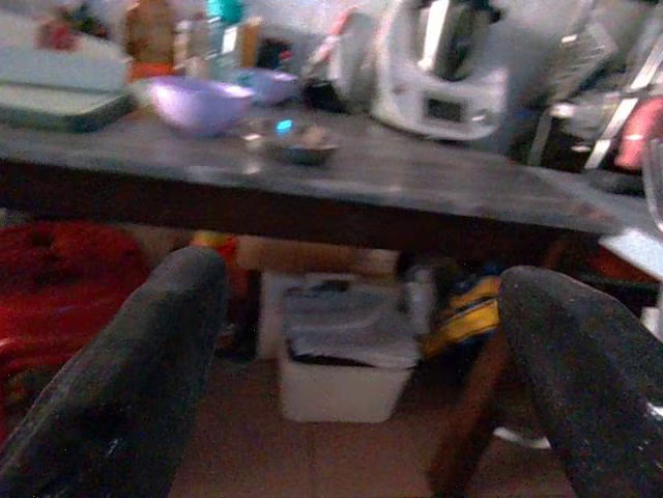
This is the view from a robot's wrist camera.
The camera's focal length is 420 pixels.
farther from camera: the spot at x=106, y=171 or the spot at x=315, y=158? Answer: spot at x=315, y=158
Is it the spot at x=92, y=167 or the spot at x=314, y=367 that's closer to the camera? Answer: spot at x=92, y=167
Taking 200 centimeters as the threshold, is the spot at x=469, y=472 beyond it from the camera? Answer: No.
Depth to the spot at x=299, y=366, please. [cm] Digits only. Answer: 97.0
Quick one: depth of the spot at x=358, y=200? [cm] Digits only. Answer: 52.4
